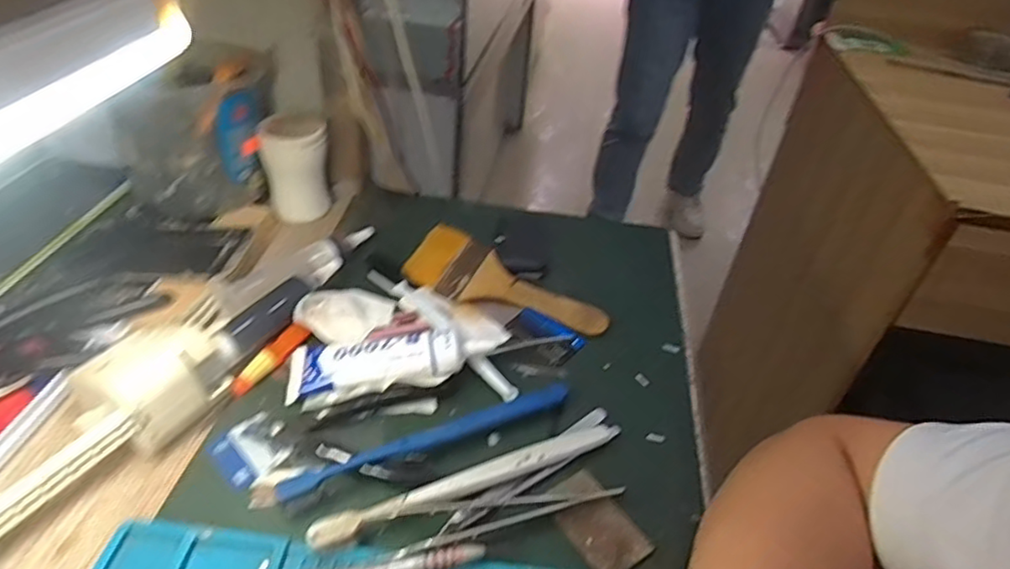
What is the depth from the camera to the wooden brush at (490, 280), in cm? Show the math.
Edges: (415, 249), (607, 329)
Real size parallel to the image plane ≈ 16.5 cm
Size in the image = sqrt((607 - 415)^2 + (329 - 249)^2) = 208 px
Focal length ≈ 620 px
Distance = focal length * real size / size in the image = 620 * 16.5 / 208 = 49.2 cm
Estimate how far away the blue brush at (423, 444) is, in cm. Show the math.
Edges: (275, 493), (568, 391)
Real size parallel to the image plane ≈ 19.0 cm
Size in the image = sqrt((568 - 275)^2 + (493 - 391)^2) = 310 px
Distance = focal length * real size / size in the image = 620 * 19.0 / 310 = 38.0 cm
